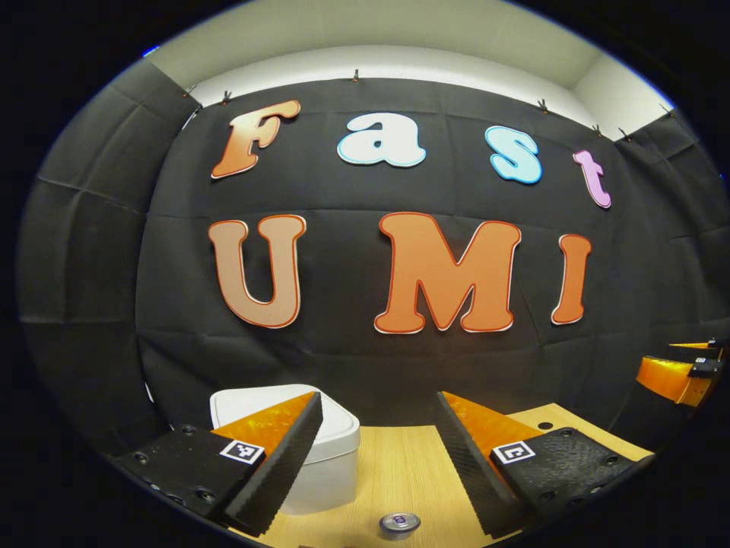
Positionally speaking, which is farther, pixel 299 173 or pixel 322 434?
pixel 299 173

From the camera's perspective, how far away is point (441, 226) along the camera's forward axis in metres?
0.560

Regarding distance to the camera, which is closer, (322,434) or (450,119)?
(322,434)

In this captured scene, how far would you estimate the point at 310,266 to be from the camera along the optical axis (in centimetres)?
58.3

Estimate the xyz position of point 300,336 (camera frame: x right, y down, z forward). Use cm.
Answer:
(-16.5, 18.0, 58.6)

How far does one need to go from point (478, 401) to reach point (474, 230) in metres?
0.549

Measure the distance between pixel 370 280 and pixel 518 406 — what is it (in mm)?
662

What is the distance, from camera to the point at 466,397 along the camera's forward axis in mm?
562

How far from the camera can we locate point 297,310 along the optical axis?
574 millimetres

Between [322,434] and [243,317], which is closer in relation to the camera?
[322,434]

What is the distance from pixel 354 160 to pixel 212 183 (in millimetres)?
465

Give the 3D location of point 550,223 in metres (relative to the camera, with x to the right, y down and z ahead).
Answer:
(0.528, -0.171, 0.536)

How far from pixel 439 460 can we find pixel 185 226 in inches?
42.14

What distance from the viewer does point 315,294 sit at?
0.581 metres

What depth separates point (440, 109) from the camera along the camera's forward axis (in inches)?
22.51

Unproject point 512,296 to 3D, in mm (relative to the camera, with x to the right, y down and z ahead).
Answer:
(383, 65, 549)

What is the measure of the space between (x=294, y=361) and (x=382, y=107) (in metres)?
0.881

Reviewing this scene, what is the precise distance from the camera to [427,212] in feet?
1.852

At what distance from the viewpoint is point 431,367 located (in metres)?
0.565

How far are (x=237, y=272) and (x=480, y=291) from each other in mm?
634

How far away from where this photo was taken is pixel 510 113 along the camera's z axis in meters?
0.552
